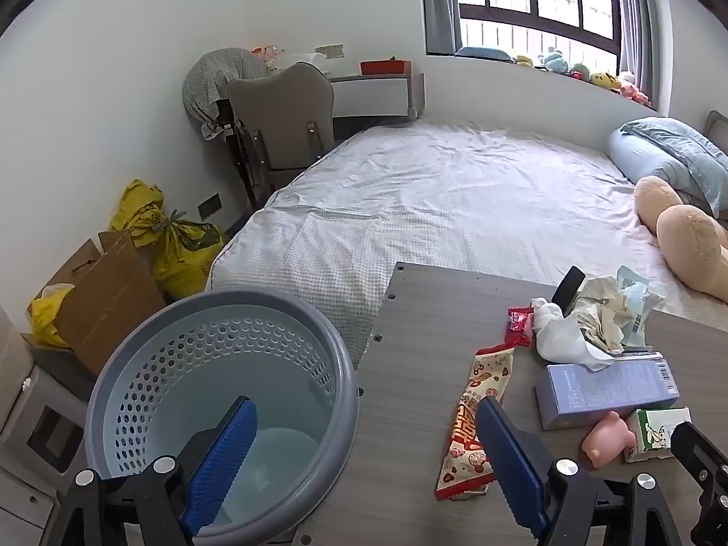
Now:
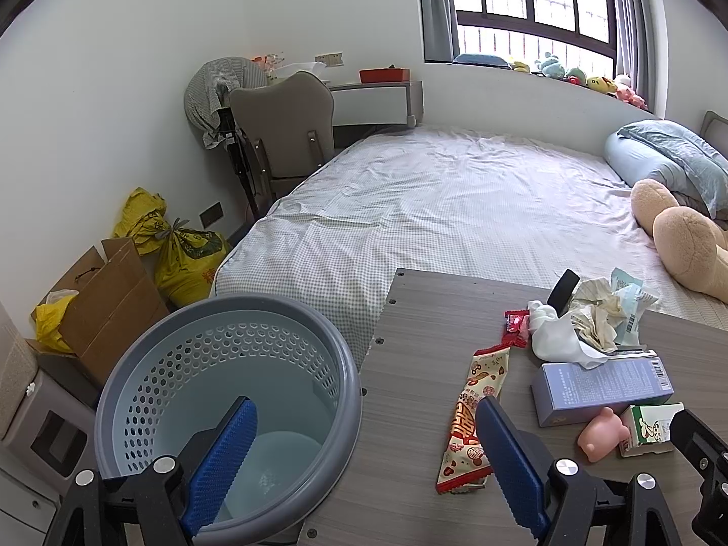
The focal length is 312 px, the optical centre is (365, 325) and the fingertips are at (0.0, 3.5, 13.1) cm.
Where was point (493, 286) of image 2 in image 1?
[495, 281]
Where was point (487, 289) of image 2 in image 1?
[489, 284]
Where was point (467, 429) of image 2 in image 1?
[469, 433]
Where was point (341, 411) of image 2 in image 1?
[338, 410]
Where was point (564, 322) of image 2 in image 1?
[570, 321]
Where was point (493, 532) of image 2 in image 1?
[491, 540]
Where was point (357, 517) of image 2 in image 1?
[353, 524]
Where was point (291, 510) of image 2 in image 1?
[287, 514]
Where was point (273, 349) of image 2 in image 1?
[268, 345]
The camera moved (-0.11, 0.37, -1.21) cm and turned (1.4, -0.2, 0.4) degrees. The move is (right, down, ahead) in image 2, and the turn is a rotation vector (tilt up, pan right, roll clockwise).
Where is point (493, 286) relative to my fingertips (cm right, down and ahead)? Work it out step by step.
Match in image 1: (495, 281)
Lens distortion: small
Corrected for the turn = (495, 281) rotated by (-1.4, 0.2, -0.4) degrees = (496, 288)
Disparity in x = 496 − 493 = 3 px, too small to triangulate
Depth by eye ≈ 34.0 cm
Right of the camera ≈ 14.8 cm
Down from the camera ≈ -4.6 cm
From the fingertips = (right, down, depth) − fingertips = (14.8, -4.6, 34.0) − (0.0, 3.5, 13.1) = (14.8, -8.1, 20.9) cm
Is that point where the fingertips would close? no
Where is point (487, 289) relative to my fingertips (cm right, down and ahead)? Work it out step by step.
Match in image 1: (489, 284)
Lens distortion: small
Corrected for the turn = (489, 284) rotated by (-1.4, 0.2, -0.4) degrees = (490, 291)
Disparity in x = 490 − 487 = 3 px, too small to triangulate
Depth by eye ≈ 33.8 cm
Right of the camera ≈ 13.9 cm
Down from the camera ≈ -4.2 cm
From the fingertips = (right, down, depth) − fingertips = (13.9, -4.2, 33.8) − (0.0, 3.5, 13.1) = (13.9, -7.7, 20.7) cm
Is that point where the fingertips would close? no
